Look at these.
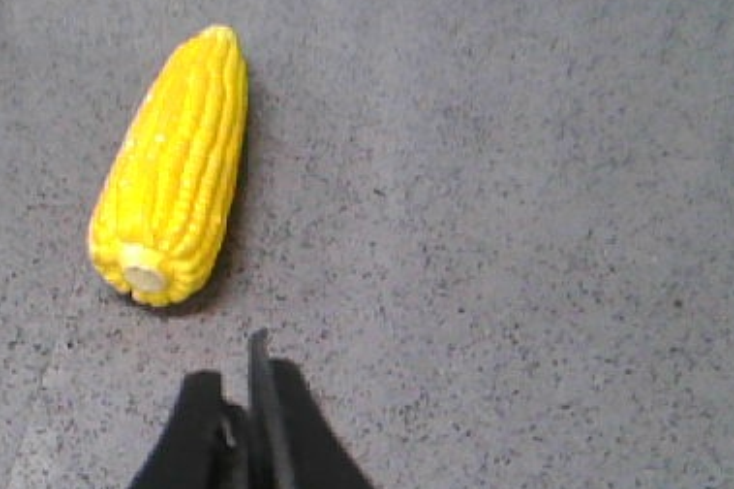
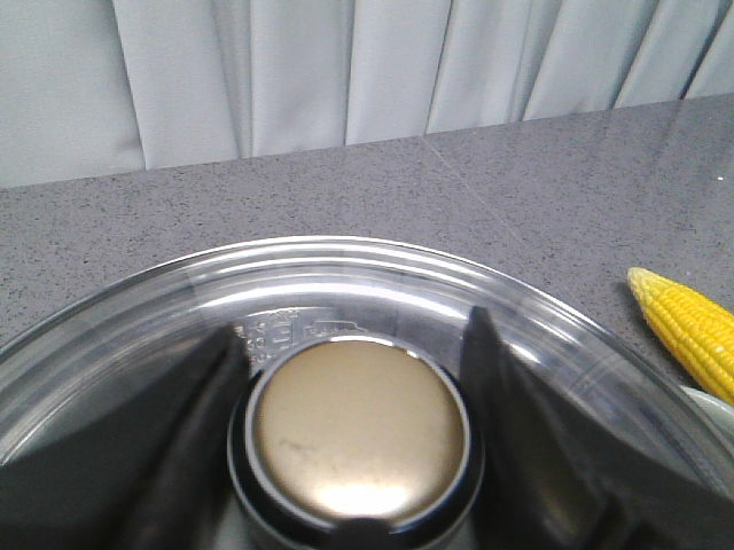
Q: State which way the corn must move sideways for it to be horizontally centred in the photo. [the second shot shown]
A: left
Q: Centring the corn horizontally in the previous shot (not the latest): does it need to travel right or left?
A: right
